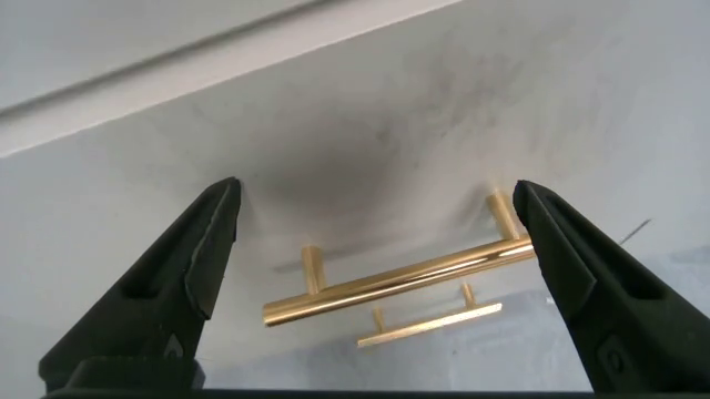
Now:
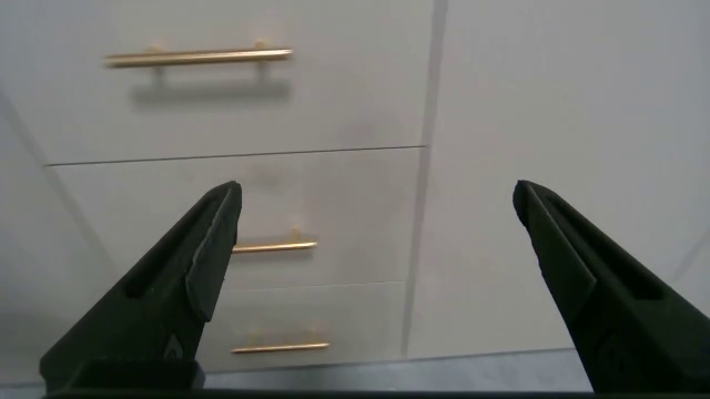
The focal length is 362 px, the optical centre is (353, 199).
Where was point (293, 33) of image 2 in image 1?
out of view
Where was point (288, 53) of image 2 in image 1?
out of view
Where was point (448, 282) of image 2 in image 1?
out of view
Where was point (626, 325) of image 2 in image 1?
on the gripper
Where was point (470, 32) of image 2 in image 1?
out of view
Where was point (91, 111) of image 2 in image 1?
out of view
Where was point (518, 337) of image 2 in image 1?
out of view
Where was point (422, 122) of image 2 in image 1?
out of view
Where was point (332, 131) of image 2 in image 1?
out of view
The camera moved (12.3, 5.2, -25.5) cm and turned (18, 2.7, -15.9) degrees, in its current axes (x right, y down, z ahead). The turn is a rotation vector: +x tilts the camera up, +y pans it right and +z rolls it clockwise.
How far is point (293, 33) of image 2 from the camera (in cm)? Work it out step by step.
Match in image 1: out of view, so can't triangulate
Depth ≈ 29.2 cm
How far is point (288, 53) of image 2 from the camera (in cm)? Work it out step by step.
Match in image 1: out of view, so can't triangulate
Depth ≈ 28.3 cm
